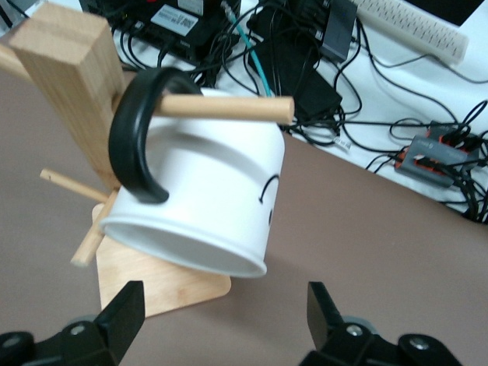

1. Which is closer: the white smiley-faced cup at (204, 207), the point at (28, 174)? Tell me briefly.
Should be the white smiley-faced cup at (204, 207).
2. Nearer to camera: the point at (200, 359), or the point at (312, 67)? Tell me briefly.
Pretty sure it's the point at (200, 359).
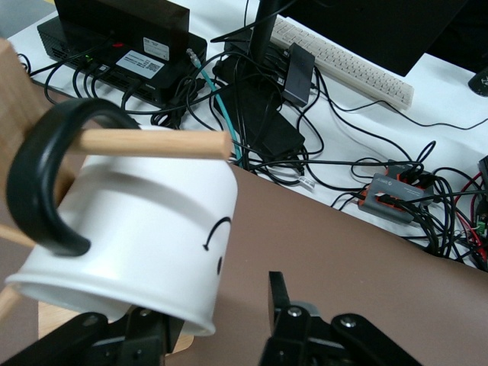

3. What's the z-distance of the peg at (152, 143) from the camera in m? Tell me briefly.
Approximately 0.101 meters.
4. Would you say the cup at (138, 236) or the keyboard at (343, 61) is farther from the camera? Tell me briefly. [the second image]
The keyboard, I'd say.
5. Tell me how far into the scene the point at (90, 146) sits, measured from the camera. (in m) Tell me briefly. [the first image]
The depth is 0.159 meters.
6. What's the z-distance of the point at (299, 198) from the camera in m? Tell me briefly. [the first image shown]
Somewhere near 0.472 meters.
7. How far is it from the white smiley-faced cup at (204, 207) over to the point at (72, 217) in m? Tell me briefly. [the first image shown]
About 0.353 meters.
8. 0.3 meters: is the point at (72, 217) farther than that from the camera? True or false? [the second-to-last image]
true
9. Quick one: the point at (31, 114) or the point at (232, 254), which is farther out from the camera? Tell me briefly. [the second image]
the point at (232, 254)
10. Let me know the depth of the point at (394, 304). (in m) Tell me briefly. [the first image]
Its depth is about 0.422 meters.
